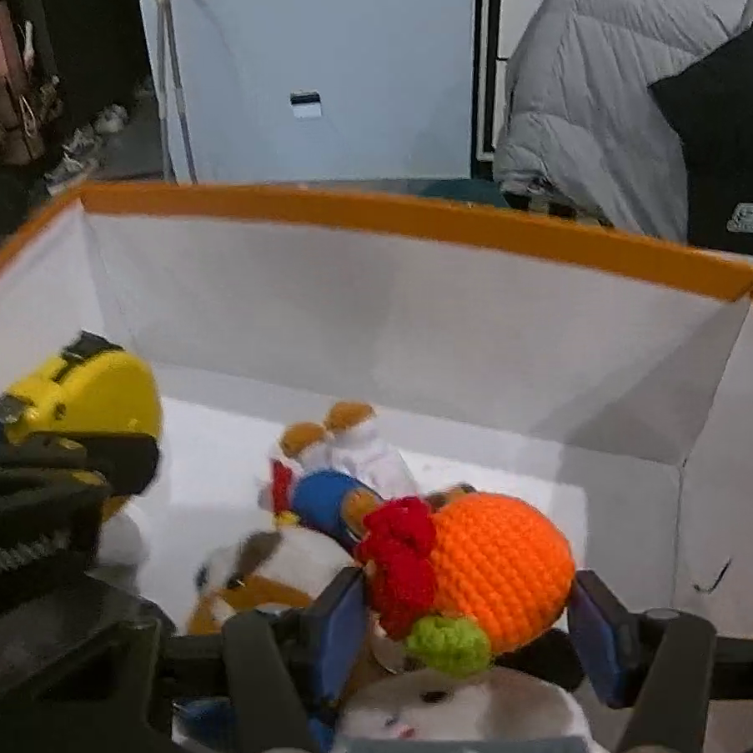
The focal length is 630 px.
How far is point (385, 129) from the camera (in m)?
1.614
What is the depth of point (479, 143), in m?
1.694
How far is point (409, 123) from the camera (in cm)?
160.5
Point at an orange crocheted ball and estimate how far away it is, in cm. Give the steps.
Pixel: (502, 564)
Edges: (434, 522), (559, 614)
Size in the image = √((559 − 434)² + (614 − 522)²) = 155 px
True size ≈ 3.3 cm
Distance = focal length × true size ÷ size in the image = 630 × 3.3 ÷ 155 = 13.4 cm
